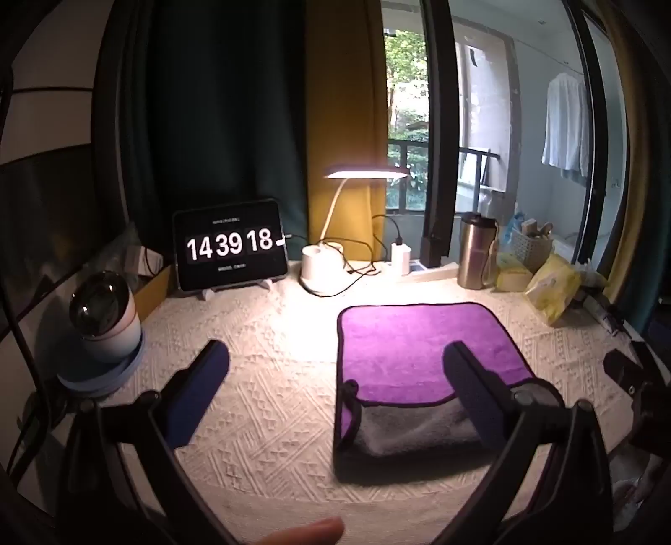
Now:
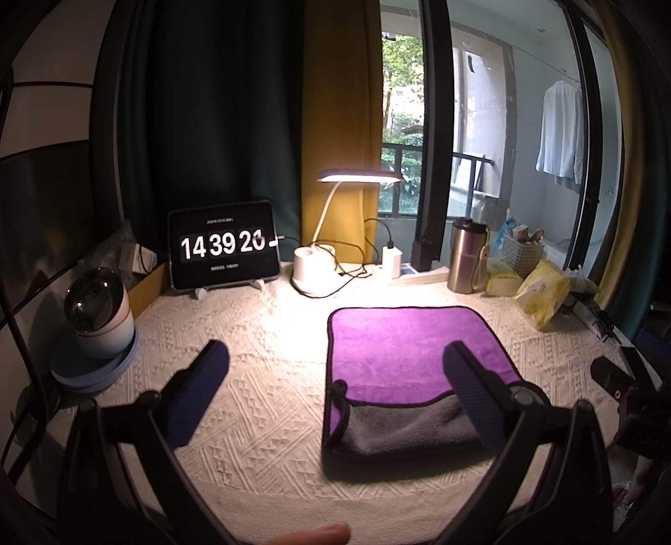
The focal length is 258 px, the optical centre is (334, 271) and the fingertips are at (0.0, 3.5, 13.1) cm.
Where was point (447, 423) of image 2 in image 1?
[460, 422]
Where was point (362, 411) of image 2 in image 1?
[374, 411]
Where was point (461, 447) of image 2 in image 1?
[475, 446]
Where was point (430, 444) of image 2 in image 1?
[443, 444]
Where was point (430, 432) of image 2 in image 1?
[443, 432]
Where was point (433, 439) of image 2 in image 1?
[446, 439]
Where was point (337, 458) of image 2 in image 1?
[349, 460]
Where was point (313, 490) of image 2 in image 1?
[325, 493]
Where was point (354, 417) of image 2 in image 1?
[366, 418]
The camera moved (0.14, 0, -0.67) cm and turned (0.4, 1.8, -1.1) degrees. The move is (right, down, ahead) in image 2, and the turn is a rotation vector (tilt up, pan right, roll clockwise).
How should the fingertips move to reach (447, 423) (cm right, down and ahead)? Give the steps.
Match in image 1: (460, 422)
Lens distortion: too large to triangulate
Depth: about 23.0 cm
Right of the camera: about 12.6 cm
Down from the camera: about 16.9 cm
Offset = (right, down, depth) - fingertips = (12.6, 16.9, 23.0) - (0.0, 3.5, 13.1) = (12.6, 13.4, 9.9) cm
Would the fingertips close on that exact spot? no
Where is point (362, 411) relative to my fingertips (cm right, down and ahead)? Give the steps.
Match in image 1: (374, 411)
Lens distortion: too large to triangulate
Depth: about 26.6 cm
Right of the camera: about 3.3 cm
Down from the camera: about 16.3 cm
Offset = (right, down, depth) - fingertips = (3.3, 16.3, 26.6) - (0.0, 3.5, 13.1) = (3.3, 12.8, 13.5) cm
Would the fingertips close on that exact spot? no
